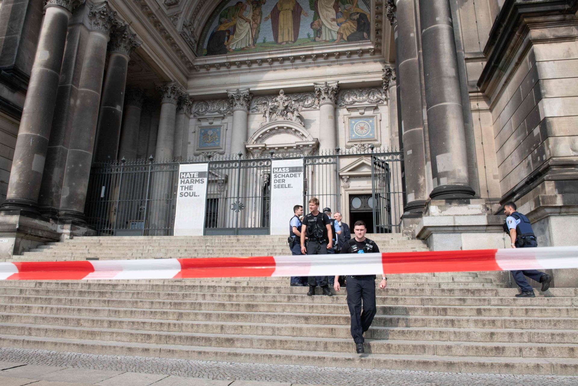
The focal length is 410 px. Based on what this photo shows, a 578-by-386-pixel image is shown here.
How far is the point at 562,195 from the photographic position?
7.37 m

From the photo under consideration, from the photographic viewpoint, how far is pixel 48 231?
479 inches

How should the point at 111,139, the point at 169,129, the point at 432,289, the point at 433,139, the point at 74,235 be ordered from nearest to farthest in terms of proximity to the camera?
the point at 432,289, the point at 433,139, the point at 74,235, the point at 111,139, the point at 169,129

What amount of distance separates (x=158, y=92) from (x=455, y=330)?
791 inches

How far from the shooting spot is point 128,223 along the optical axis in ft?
53.2

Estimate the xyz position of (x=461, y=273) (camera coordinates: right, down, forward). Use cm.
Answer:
(322, 151, 770)

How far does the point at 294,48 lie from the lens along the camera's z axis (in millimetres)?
21281

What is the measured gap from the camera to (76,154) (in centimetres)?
1354

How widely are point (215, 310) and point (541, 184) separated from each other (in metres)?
6.36

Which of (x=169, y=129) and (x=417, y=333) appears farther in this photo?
(x=169, y=129)

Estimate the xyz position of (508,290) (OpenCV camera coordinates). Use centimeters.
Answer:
(347, 153, 650)

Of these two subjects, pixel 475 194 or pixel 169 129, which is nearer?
pixel 475 194

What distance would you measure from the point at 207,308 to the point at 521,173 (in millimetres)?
7450

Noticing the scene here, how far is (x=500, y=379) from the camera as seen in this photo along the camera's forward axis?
13.0 ft

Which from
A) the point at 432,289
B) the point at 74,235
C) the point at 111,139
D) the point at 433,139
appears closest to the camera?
the point at 432,289

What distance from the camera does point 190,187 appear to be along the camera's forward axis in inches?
548

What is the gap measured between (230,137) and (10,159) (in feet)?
33.2

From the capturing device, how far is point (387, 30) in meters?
17.8

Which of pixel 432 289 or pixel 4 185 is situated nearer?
pixel 432 289

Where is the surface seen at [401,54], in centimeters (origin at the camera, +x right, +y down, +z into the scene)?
(357, -441, 1309)

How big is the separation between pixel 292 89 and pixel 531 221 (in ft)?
51.1

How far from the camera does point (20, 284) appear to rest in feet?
27.4

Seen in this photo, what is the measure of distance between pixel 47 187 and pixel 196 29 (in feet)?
44.8
